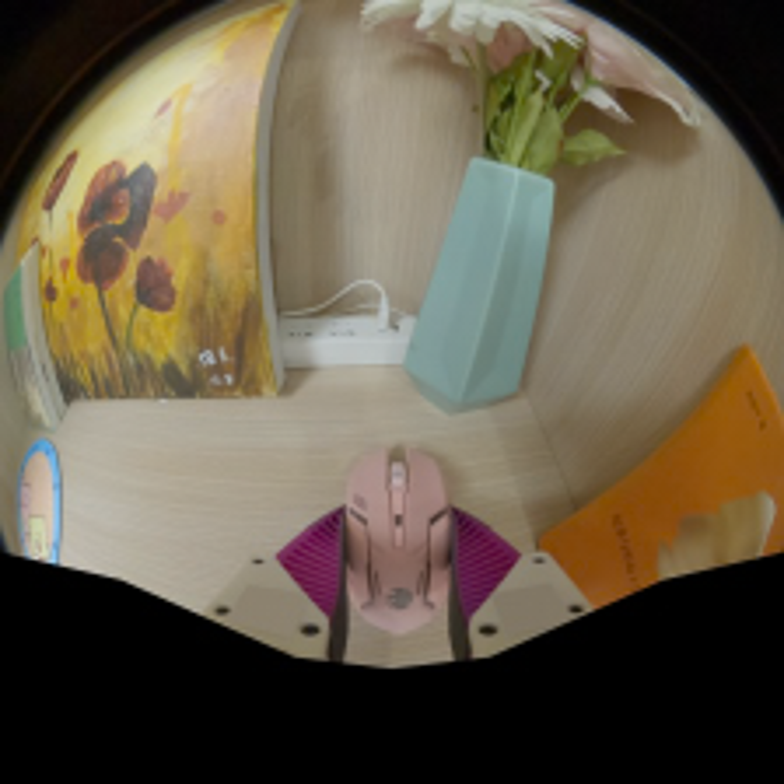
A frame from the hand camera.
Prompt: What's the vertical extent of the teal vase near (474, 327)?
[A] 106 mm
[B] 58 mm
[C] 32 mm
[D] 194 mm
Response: [D] 194 mm

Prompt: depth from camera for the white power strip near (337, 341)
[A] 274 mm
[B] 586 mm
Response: [A] 274 mm

